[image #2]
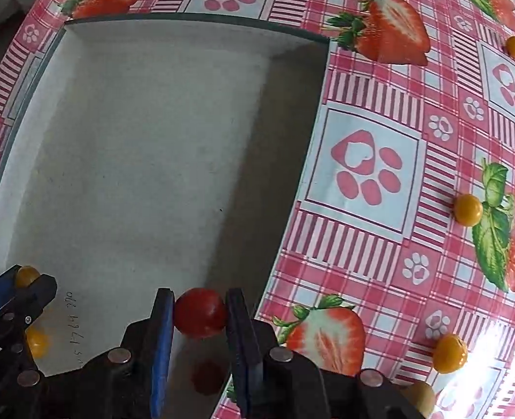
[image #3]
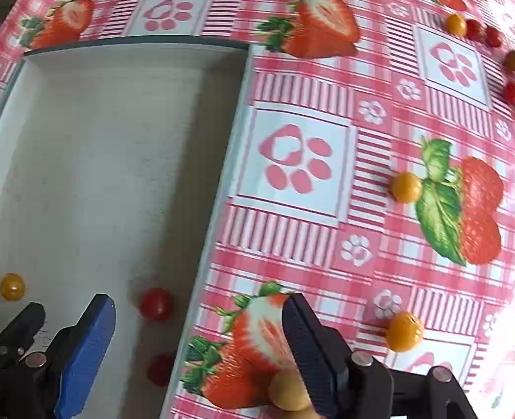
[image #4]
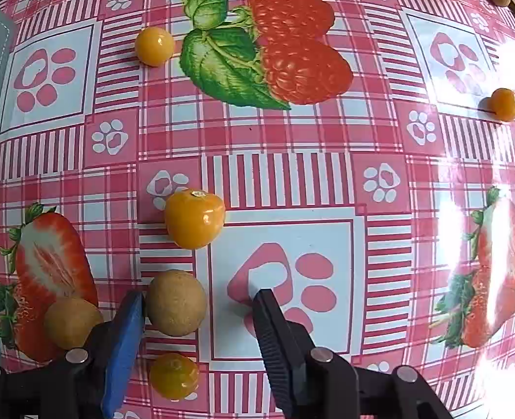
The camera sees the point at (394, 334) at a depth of 12.7 centimetres.
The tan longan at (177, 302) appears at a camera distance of 10.4 centimetres.
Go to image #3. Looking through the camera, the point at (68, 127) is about 20.0 centimetres away.
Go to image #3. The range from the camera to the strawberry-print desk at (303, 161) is 18.7 centimetres.
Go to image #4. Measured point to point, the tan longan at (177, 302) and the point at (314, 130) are 9.3 centimetres apart.
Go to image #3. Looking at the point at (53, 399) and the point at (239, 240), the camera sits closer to the point at (53, 399).
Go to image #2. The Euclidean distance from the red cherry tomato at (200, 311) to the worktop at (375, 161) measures 13.2 centimetres.
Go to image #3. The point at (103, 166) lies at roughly 19.1 centimetres from the camera.
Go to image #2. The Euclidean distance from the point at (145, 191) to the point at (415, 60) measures 21.3 centimetres.
